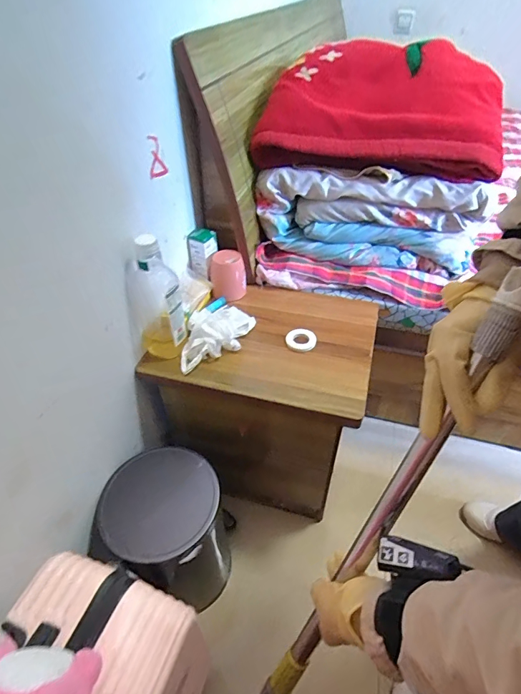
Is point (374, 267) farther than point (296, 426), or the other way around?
point (374, 267)

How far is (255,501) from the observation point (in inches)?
41.47

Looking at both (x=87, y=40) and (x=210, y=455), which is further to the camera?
(x=210, y=455)

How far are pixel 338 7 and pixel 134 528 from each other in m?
2.246

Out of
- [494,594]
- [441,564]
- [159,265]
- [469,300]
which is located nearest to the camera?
[494,594]

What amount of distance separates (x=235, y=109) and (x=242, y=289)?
1.254ft

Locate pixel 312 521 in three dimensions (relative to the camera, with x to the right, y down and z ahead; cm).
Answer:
(13.7, 46.4, 104.5)

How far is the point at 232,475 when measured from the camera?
999mm

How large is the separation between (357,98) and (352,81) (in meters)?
0.063

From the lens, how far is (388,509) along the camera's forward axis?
410 millimetres

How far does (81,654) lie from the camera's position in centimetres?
44.5

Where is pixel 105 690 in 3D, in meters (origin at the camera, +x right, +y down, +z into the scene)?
(-0.180, 0.400, 0.458)

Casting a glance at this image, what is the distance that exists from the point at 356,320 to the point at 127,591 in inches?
25.89

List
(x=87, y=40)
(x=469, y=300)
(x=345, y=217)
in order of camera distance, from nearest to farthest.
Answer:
(x=469, y=300), (x=87, y=40), (x=345, y=217)

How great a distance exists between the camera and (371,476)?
1.115m

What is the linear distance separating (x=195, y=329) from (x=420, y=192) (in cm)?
56.8

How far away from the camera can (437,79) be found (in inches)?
33.50

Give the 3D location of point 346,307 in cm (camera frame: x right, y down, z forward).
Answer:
(19.9, -9.2, 92.5)

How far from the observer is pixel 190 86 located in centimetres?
74.8

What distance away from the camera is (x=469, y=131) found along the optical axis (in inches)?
30.72

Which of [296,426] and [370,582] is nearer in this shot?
[370,582]

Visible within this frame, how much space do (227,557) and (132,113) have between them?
0.966 meters

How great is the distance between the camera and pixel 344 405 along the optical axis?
0.711 meters
